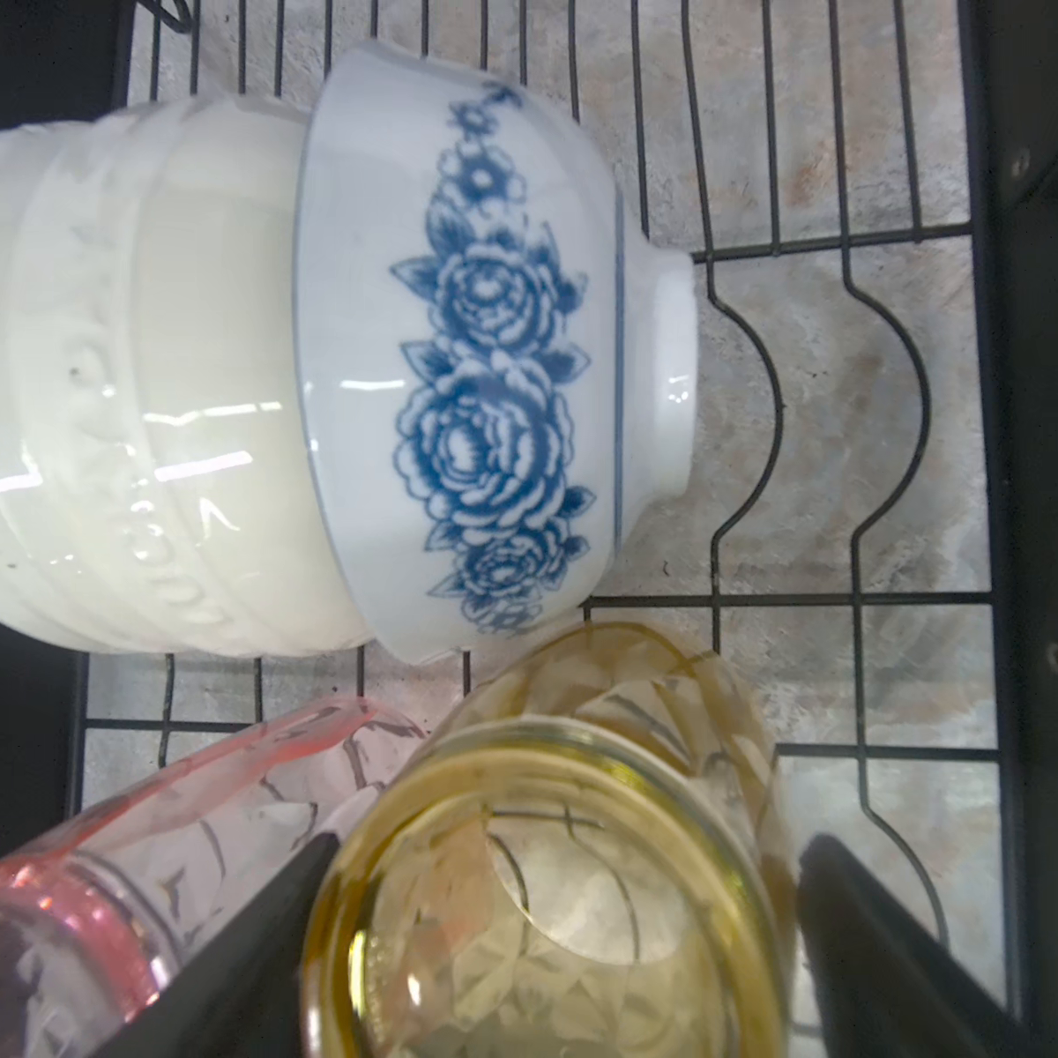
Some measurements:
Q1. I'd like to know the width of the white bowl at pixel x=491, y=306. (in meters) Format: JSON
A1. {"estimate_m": 0.065}

